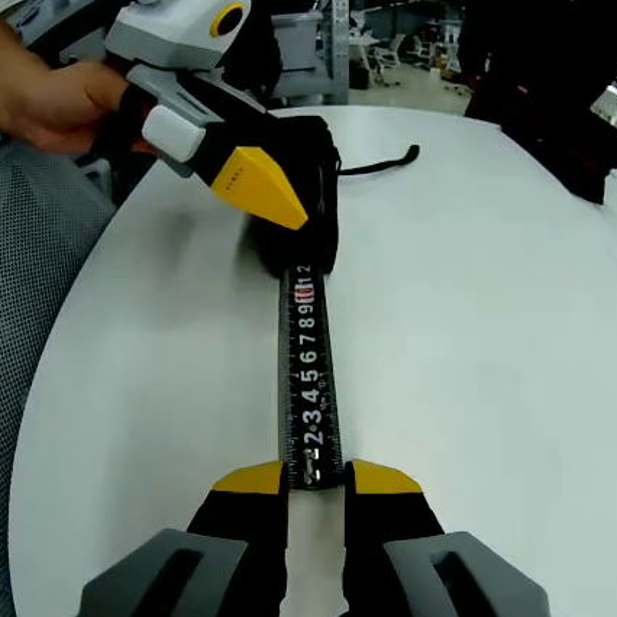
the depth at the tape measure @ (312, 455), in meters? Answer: about 0.109 meters
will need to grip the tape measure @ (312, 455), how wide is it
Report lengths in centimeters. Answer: about 2.3 centimeters
